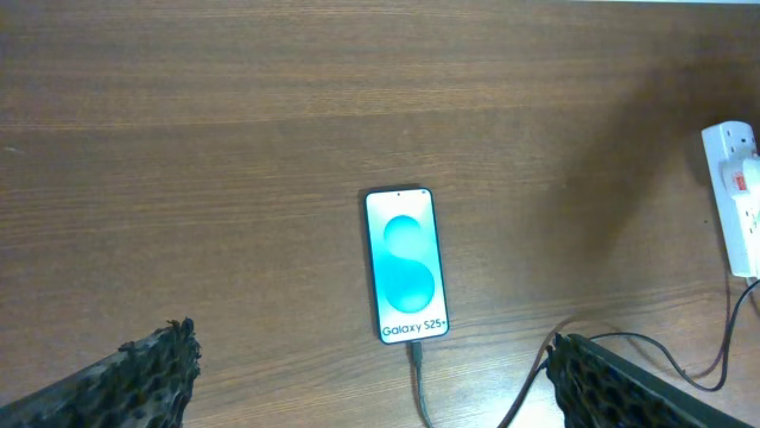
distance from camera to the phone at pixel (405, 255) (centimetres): 41
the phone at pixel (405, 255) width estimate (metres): 0.07
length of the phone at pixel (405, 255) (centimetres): 16
